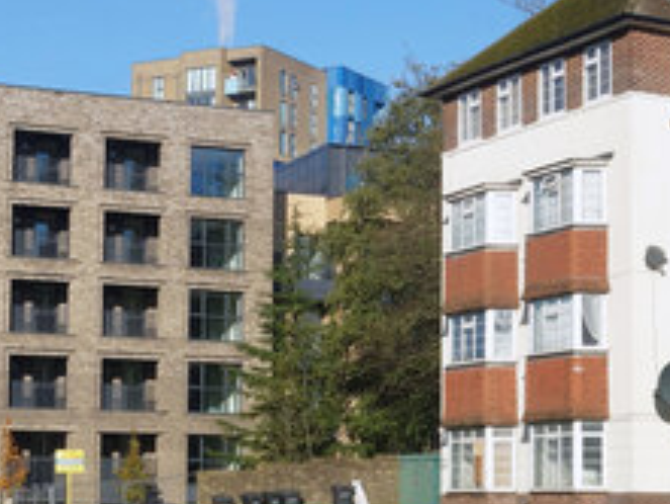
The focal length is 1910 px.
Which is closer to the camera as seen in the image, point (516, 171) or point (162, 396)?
point (516, 171)

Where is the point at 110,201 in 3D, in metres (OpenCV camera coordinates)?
(-8.79, -1.98, 75.83)

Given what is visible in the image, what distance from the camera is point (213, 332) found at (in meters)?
78.0

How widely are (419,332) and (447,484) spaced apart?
14409 millimetres

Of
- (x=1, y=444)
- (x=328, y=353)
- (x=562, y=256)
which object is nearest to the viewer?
(x=562, y=256)

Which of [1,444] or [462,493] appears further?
[1,444]

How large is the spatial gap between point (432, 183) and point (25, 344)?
69.0 ft

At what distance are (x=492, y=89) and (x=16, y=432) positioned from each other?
34919 mm

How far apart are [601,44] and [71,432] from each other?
38915 millimetres

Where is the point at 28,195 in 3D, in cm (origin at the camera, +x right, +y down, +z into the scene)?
(-1169, -217, 7402)

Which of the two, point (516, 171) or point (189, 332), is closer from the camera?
point (516, 171)

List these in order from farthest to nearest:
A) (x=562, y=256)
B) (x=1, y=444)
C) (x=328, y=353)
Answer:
(x=1, y=444) > (x=328, y=353) > (x=562, y=256)

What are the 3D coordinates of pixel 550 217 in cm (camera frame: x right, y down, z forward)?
(456, -74, 4022)

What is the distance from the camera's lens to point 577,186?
39.2m

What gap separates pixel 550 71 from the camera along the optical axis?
41.4 metres

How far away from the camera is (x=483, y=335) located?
1652 inches

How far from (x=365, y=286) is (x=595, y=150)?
20.1m

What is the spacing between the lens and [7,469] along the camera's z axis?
224ft

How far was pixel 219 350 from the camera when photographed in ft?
254

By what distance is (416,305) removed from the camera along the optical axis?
57182 millimetres

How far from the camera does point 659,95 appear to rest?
127ft

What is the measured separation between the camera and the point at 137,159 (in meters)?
78.3

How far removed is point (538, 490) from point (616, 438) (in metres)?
2.50
